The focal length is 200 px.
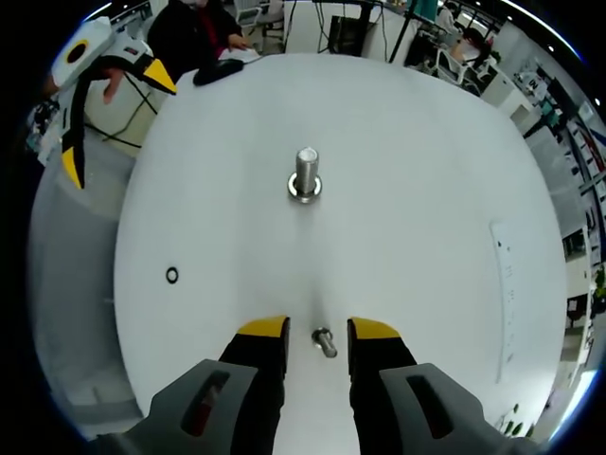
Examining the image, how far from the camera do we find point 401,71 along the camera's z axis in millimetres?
339

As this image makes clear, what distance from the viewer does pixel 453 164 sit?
254mm

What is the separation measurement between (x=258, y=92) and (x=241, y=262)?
277 millimetres

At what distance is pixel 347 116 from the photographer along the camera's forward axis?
26.3cm

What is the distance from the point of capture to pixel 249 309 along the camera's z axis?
0.589 feet

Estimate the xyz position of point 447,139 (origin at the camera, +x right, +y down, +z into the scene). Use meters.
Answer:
(0.248, -0.166, 0.272)

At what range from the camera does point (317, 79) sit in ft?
0.957

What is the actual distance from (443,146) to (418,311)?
26.9 centimetres

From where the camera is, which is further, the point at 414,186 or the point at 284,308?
the point at 414,186

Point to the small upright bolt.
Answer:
[323,341]

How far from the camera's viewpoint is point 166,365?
14.9cm

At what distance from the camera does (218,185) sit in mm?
216

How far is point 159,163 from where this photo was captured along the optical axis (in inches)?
8.77

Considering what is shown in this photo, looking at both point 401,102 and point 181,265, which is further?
point 401,102

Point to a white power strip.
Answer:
[502,274]

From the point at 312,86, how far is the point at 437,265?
33.6 cm

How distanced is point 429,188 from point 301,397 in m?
0.296

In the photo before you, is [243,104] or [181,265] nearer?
[181,265]

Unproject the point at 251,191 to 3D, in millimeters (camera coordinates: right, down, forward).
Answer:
(-65, -46, 216)

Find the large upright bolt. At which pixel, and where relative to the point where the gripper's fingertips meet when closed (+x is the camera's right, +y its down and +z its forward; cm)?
(306, 175), offset (-0.7, -11.1, 4.6)

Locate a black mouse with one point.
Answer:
(219, 67)
